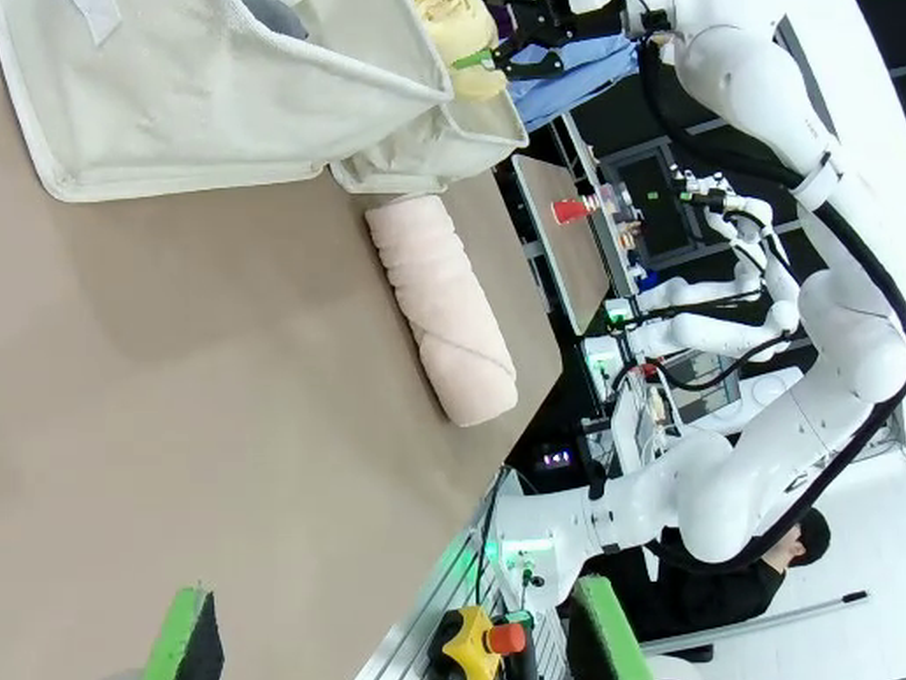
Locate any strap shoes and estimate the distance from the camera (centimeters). No strap shoes in view, so I can't say.
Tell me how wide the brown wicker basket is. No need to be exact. I don't see any brown wicker basket in this image.
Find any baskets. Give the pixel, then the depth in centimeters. (213, 97), 25 centimeters
